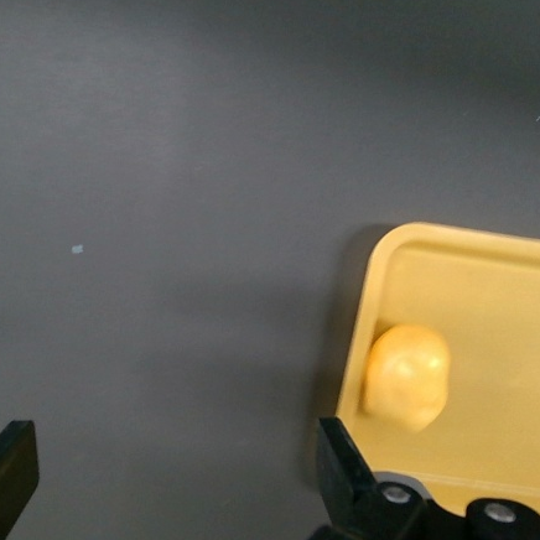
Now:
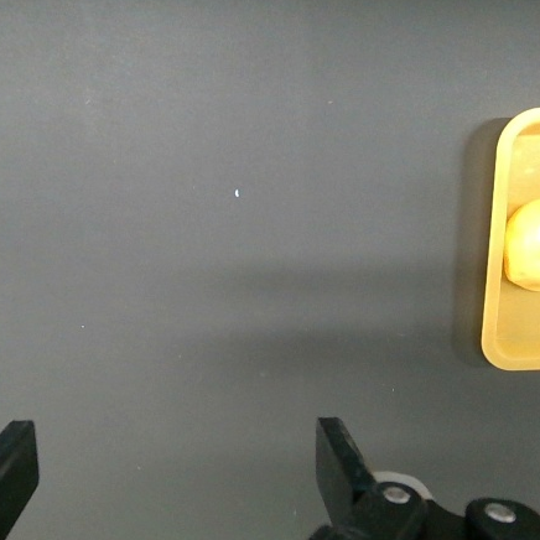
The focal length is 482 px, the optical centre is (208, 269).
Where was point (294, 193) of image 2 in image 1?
[142, 262]
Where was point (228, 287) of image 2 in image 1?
[53, 353]
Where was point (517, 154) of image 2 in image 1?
[398, 266]
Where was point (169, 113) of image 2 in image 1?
[11, 145]
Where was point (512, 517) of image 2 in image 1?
on the gripper
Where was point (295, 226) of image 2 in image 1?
[139, 299]
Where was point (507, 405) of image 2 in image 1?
out of view
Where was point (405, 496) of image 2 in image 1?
on the gripper
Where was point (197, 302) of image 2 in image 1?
[16, 363]
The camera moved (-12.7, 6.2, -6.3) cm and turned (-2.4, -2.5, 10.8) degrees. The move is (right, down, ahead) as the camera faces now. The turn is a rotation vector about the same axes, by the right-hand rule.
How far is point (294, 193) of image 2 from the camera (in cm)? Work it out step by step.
In image 1: (142, 262)
Lens distortion: small
Corrected for the turn = (142, 262) rotated by (2.4, 2.5, -10.8) degrees = (161, 252)
Parallax in x = 161 - 294 = -133 px
Pixels from centre = 161 - 208 = -47 px
Depth = (focal length · move right - pixels from centre · move ahead) / parallax = (482 · (-12.7) - (-47) · (-6.3)) / (-133) = (-6121.4 - 296.1) / (-133) = -6417.5 / (-133) = 48.3 cm
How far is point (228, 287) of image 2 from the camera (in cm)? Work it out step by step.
In image 1: (53, 353)
Lens distortion: small
Corrected for the turn = (53, 353) rotated by (2.4, 2.5, -10.8) degrees = (93, 357)
Parallax in x = 93 - 228 = -135 px
Pixels from centre = 93 - 208 = -115 px
Depth = (focal length · move right - pixels from centre · move ahead) / parallax = (482 · (-12.7) - (-115) · (-6.3)) / (-135) = (-6121.4 - 724.5) / (-135) = -6845.9 / (-135) = 50.7 cm
